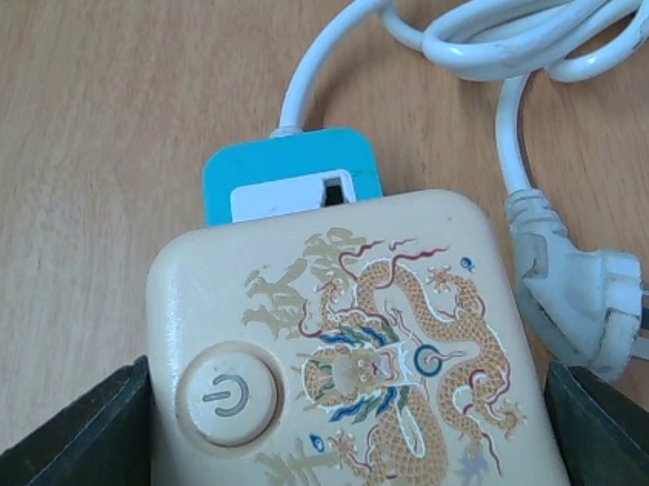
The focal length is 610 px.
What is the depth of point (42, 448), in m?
0.066
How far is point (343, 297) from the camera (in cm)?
8.9
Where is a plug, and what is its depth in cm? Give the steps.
Position in the image: (582, 296)
Edge pixels: (552, 351), (622, 250)
Apparent size = sqrt((622 - 552)^2 + (351 - 250)^2) = 123 px
Real size ≈ 3.2 cm
Depth = focal length * real size / apparent size = 610 * 3.2 / 123 = 15.9 cm
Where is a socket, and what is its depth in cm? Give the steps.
Position in the image: (285, 173)
Edge pixels: (203, 188), (375, 158)
Apparent size = sqrt((375 - 203)^2 + (188 - 158)^2) = 175 px
Real size ≈ 4.9 cm
Depth = focal length * real size / apparent size = 610 * 4.9 / 175 = 17.1 cm
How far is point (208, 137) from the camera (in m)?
0.212
